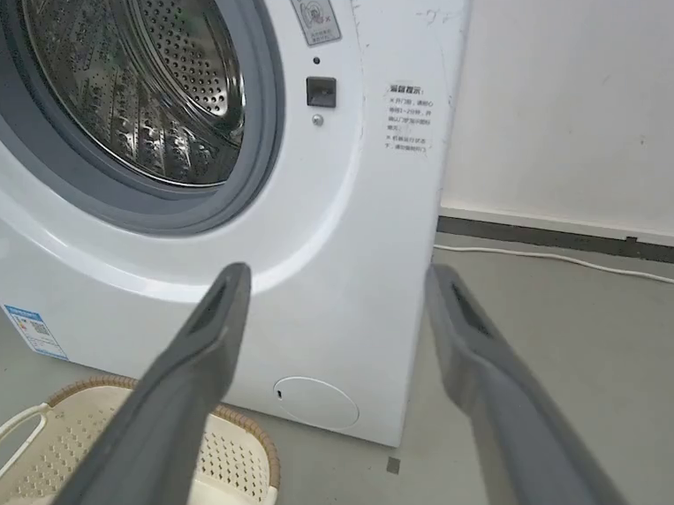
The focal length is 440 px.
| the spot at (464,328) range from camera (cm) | 9.0 |
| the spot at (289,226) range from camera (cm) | 40.6 |
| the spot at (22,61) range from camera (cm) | 45.1 |
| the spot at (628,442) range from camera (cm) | 59.8 |
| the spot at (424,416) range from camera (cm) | 63.6 |
